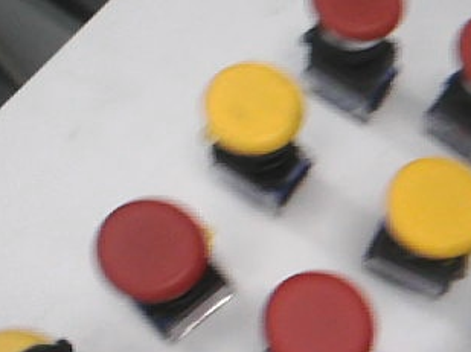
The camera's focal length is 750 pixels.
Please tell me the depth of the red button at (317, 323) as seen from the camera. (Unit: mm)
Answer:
247 mm
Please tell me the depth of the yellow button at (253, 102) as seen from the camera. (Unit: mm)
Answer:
274 mm
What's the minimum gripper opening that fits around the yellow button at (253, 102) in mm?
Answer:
35 mm
